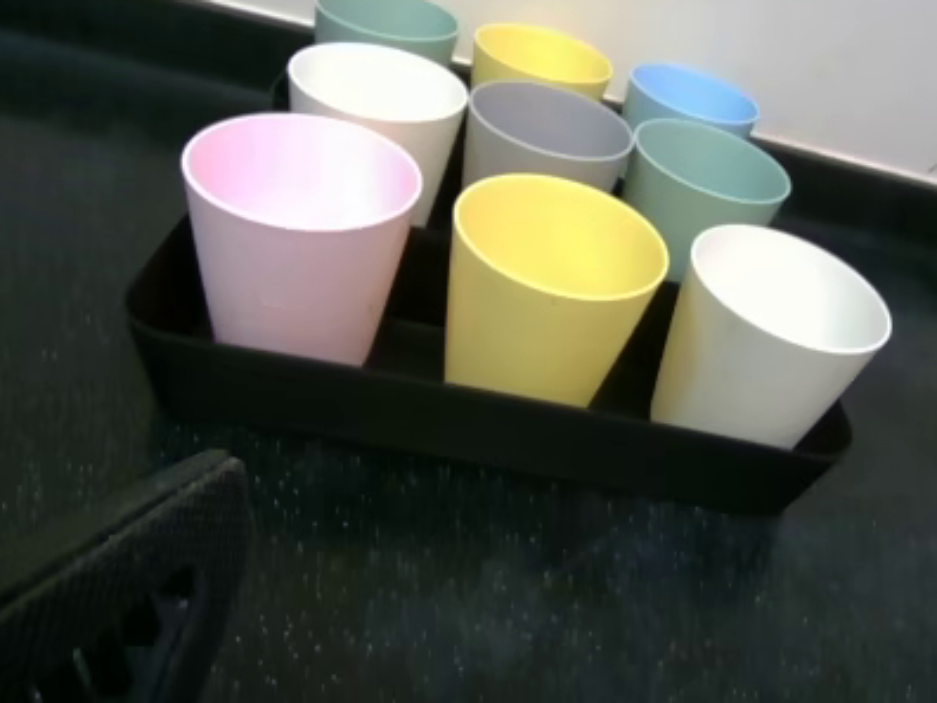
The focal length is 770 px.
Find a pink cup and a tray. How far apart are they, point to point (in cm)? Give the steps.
Pink cup: at (299, 233), depth ≈ 24.2 cm
Tray: at (498, 431), depth ≈ 29.6 cm
Offset in the image plane ≈ 9.3 cm
Depth offset = 29.6 - 24.2 = 5.4 cm
Distance = √(offset in the image plane² + depth offset²) = √(9.3² + 5.4²) = 10.8 cm
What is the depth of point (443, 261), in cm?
35.3
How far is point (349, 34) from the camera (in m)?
0.426
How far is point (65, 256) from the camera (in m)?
0.349
